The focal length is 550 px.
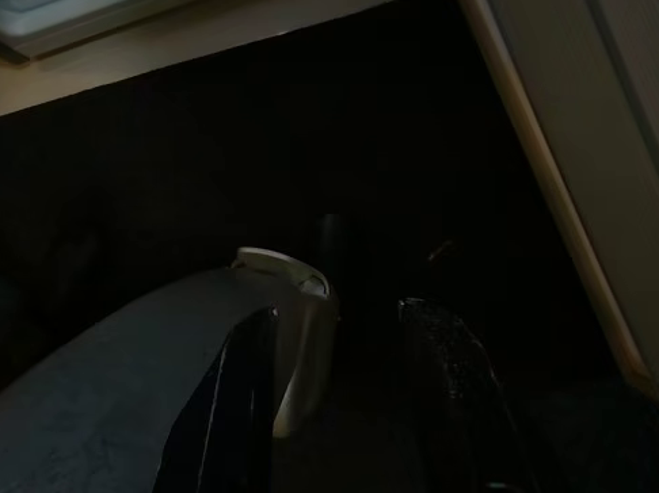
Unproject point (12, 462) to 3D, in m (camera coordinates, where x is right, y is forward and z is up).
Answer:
(-0.063, 0.106, -0.043)

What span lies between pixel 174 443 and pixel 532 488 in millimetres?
49

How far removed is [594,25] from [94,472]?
376 millimetres

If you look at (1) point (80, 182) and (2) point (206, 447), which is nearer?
(2) point (206, 447)

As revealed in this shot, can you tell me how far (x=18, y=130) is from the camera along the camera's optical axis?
2.128 ft

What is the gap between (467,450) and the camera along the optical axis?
8.0 centimetres

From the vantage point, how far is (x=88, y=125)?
2.126 feet

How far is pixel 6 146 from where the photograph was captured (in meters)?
0.649

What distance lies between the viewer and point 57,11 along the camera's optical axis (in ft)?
1.821

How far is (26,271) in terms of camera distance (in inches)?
25.64

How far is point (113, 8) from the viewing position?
57.3cm

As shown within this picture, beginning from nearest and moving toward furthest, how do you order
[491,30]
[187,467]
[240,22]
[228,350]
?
[187,467] < [228,350] < [491,30] < [240,22]

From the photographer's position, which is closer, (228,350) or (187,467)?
(187,467)

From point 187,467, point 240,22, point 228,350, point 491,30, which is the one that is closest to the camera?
point 187,467

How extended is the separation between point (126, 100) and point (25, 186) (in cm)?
16.6

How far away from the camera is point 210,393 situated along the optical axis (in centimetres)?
8.0

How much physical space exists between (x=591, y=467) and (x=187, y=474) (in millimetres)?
719

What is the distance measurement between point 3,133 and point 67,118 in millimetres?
84

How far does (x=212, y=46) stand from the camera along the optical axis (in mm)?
642

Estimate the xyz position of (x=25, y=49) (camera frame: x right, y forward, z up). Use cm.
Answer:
(-34.7, 59.3, 22.4)

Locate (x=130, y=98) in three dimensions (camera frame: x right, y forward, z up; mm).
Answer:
(-242, 646, 180)

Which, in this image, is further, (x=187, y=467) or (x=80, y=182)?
(x=80, y=182)

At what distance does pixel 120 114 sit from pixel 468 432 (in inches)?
26.00
